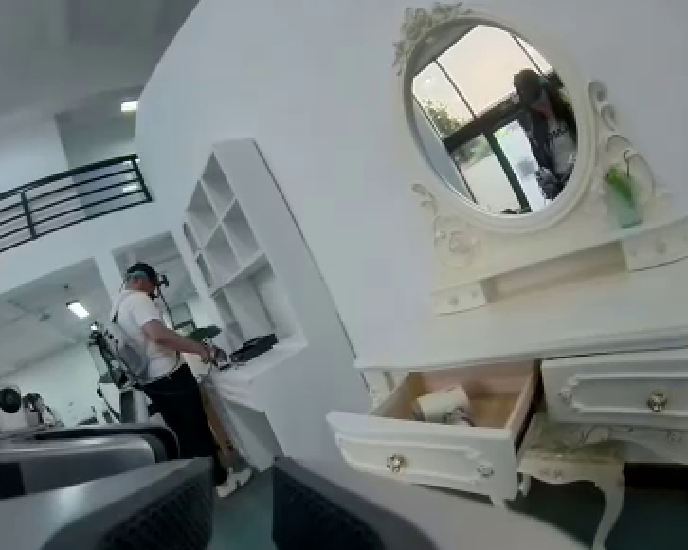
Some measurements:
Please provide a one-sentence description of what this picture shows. The picture shows a tilted view of a bright indoor space with an ornate white vanity whose drawer is open, while a person wearing a cap and a backpack stands at a white shelving unit in the background.
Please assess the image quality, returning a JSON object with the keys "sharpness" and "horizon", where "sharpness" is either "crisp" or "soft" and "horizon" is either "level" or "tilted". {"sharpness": "soft", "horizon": "tilted"}
Am I right that point (474,399) is closer to the camera than point (285,201), or not? yes
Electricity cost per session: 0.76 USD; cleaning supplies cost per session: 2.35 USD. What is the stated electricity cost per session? The stated electricity cost per session is 0.76 USD.
Need depth of point (374,459) from the camera. (in metres) ~0.51 m
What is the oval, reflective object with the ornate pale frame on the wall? It is a mirror.
Does the camera see the point at pixel (444,403) from a shorter distance than point (50,188)? yes
Compared with point (241,327), is point (55,124) farther from the camera? yes
